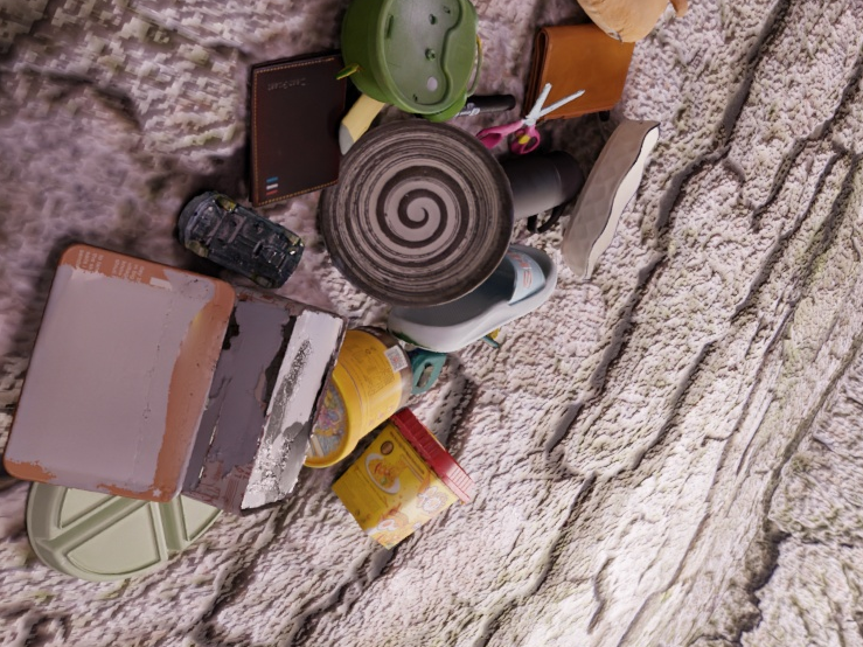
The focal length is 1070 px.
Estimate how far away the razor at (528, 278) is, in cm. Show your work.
Edges: (528, 254), (498, 347)
Actual size across the line of sight ≈ 11.6 cm
Size in the image = √((528 - 498)² + (347 - 254)²) = 98 px
Depth = focal length × actual size / size in the image = 1070 × 11.6 / 98 = 126.7 cm
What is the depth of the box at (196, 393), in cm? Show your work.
Edges: (31, 356), (309, 437)
Actual size across the line of sight ≈ 23.0 cm
Size in the image = √((309 - 31)² + (437 - 356)²) = 290 px
Depth = focal length × actual size / size in the image = 1070 × 23.0 / 290 = 84.9 cm
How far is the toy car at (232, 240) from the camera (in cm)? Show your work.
Edges: (182, 210), (295, 269)
Actual size across the line of sight ≈ 10.7 cm
Size in the image = √((295 - 182)² + (269 - 210)²) = 127 px
Depth = focal length × actual size / size in the image = 1070 × 10.7 / 127 = 90.1 cm
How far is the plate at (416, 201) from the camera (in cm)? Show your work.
Edges: (317, 216), (514, 216)
Actual size across the line of sight ≈ 18.2 cm
Size in the image = 514 - 317 = 197 px
Depth = focal length × actual size / size in the image = 1070 × 18.2 / 197 = 98.9 cm
